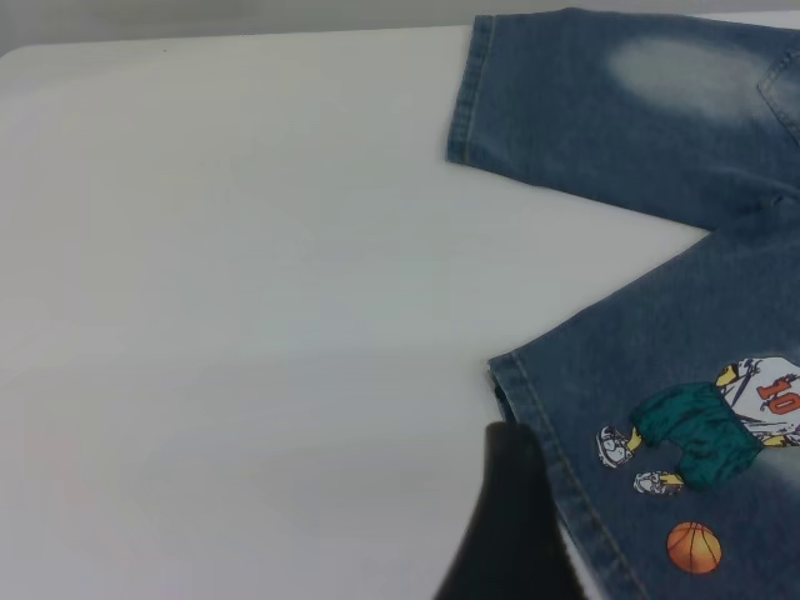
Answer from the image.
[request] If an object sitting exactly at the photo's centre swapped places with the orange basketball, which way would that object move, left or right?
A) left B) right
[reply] B
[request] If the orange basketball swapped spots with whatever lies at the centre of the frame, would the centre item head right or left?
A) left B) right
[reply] B
